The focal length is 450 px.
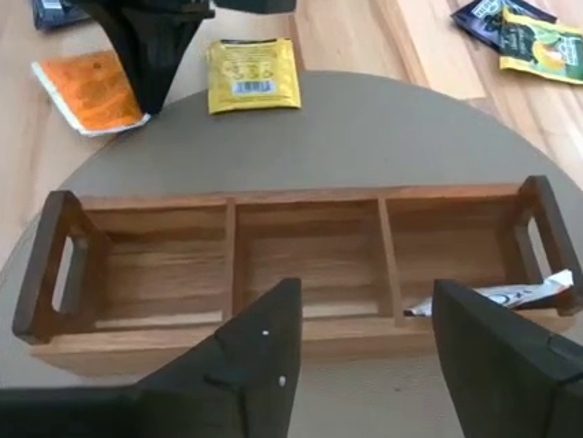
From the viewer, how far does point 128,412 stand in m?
0.035

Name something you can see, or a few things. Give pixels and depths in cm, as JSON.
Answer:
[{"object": "tray", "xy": [294, 258], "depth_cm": 25.7}]

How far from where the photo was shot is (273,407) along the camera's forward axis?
7.4cm

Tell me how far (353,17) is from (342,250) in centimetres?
22.2

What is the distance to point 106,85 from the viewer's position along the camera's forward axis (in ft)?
1.064

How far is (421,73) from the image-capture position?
0.340 m

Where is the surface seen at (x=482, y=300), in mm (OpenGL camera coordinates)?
(39, -17, -88)

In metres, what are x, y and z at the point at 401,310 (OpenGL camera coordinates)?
(0.050, -0.042, -0.197)

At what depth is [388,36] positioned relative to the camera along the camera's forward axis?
36.1 centimetres

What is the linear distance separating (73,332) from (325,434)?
132 mm

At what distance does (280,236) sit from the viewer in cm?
25.9

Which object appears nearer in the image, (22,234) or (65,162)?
(22,234)

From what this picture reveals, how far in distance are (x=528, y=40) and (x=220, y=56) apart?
24.7 centimetres

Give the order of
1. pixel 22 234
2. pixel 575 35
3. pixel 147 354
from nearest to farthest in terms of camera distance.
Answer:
1. pixel 147 354
2. pixel 22 234
3. pixel 575 35

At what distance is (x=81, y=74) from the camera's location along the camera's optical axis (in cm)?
33.0

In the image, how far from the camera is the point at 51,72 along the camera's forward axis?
0.331 m

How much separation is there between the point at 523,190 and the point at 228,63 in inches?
8.93

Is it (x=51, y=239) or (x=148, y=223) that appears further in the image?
(x=148, y=223)
